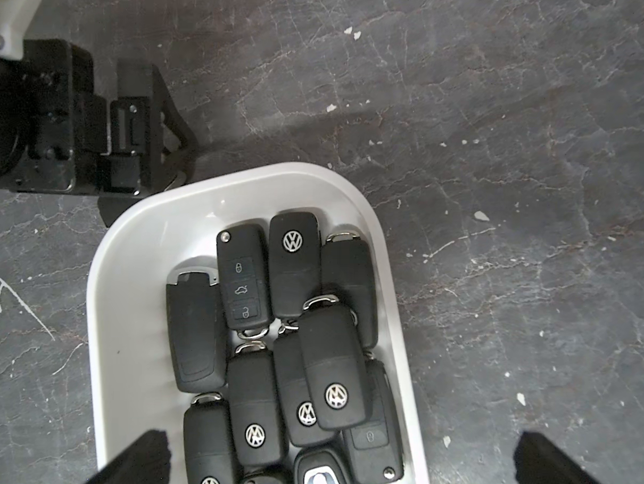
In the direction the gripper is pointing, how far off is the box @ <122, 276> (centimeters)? Roughly 11.6 cm.
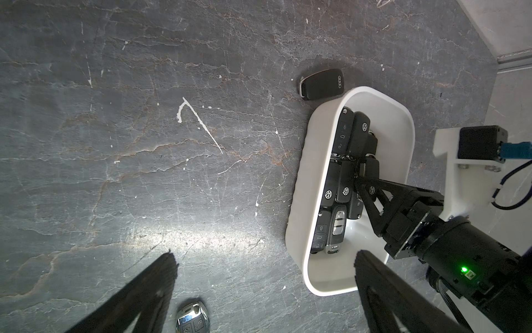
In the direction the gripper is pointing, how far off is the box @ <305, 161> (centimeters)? Roughly 15.9 cm.
